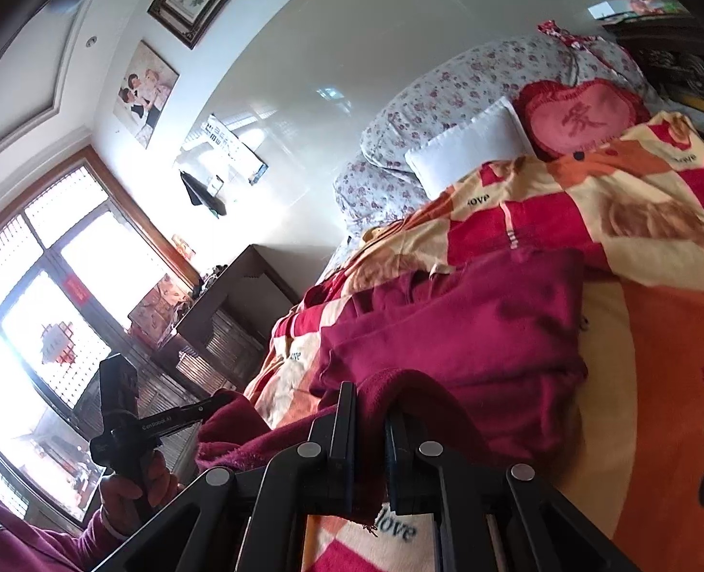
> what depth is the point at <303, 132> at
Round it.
Its depth is about 138 cm.
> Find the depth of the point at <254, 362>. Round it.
262 cm.
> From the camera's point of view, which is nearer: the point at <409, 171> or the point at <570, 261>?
The point at <570, 261> sits closer.
